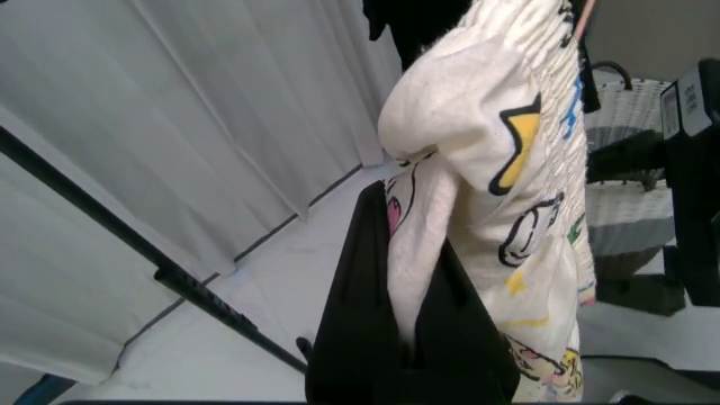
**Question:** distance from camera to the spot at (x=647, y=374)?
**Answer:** 0.70 m

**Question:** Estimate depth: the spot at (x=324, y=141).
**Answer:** 1.55 m

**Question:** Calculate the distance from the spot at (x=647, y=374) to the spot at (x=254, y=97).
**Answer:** 1.30 m

